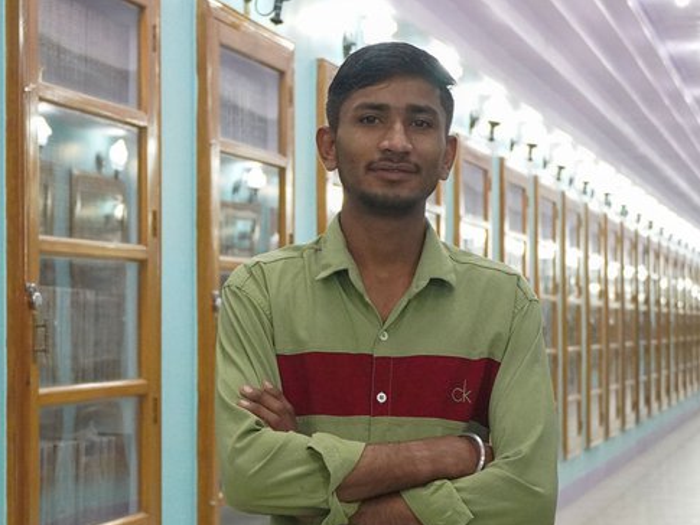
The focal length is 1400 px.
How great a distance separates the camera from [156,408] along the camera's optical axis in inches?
206

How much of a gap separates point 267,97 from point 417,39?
232cm

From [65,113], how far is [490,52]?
251 inches

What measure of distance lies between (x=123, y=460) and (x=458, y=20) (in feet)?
17.6

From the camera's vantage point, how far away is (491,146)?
11.1 metres

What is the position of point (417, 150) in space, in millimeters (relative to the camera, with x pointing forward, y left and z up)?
(2078, -100, 165)

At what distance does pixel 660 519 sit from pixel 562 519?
2.73 ft

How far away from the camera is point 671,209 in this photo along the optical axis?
24.0 meters

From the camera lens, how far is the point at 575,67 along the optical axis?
13.3 m

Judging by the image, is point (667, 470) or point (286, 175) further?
point (667, 470)

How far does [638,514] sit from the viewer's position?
1190cm

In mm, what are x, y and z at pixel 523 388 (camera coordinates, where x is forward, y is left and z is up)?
(2190, -269, -197)

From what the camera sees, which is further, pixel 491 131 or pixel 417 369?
pixel 491 131

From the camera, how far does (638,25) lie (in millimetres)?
13713

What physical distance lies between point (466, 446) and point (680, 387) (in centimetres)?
2361

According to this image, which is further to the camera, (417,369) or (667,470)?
(667,470)

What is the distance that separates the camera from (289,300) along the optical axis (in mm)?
2150

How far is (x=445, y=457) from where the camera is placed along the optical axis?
2.13m

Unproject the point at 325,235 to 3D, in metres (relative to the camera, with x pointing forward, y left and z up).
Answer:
(2.18, 0.04, 0.04)

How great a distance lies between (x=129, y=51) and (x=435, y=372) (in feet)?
10.9

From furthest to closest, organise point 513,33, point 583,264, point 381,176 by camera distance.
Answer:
1. point 583,264
2. point 513,33
3. point 381,176

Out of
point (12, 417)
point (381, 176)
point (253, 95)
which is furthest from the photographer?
point (253, 95)

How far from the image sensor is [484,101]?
10.6m
